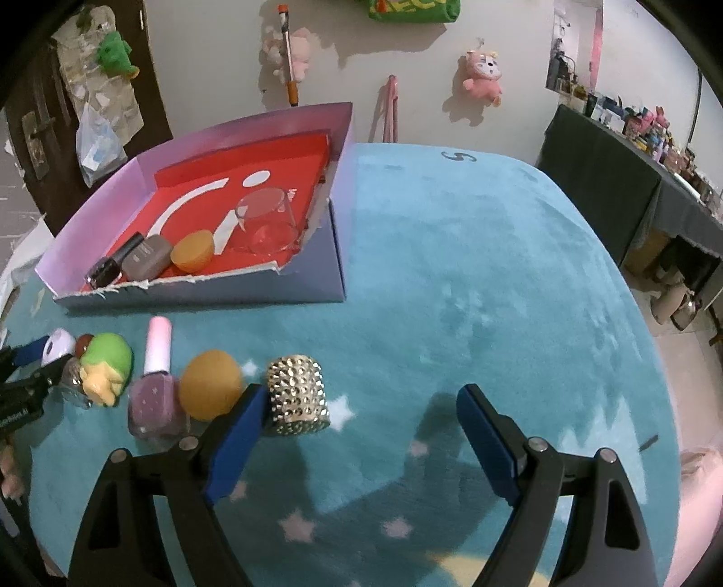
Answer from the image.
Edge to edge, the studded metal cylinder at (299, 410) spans 2.4 centimeters.
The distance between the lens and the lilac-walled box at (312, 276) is 13.7 centimeters.
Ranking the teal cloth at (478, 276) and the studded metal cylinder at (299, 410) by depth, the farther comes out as the teal cloth.
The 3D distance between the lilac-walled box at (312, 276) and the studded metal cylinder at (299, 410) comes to 6.6 centimeters.
